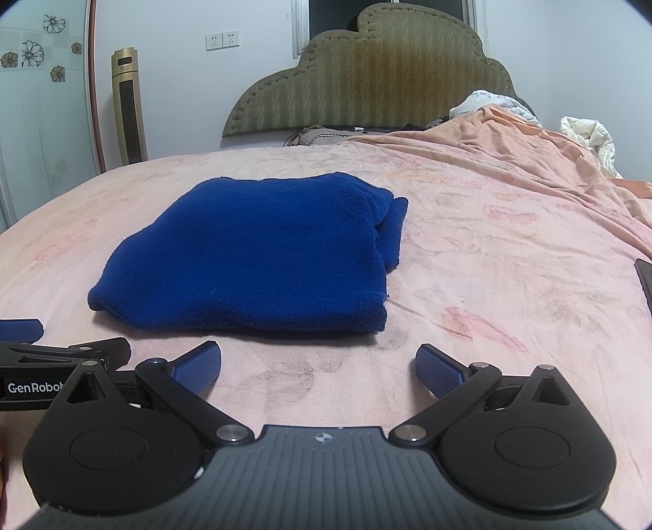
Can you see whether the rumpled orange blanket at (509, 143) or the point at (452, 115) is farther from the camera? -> point at (452, 115)
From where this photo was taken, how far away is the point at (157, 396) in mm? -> 67
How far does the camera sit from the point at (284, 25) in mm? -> 1204
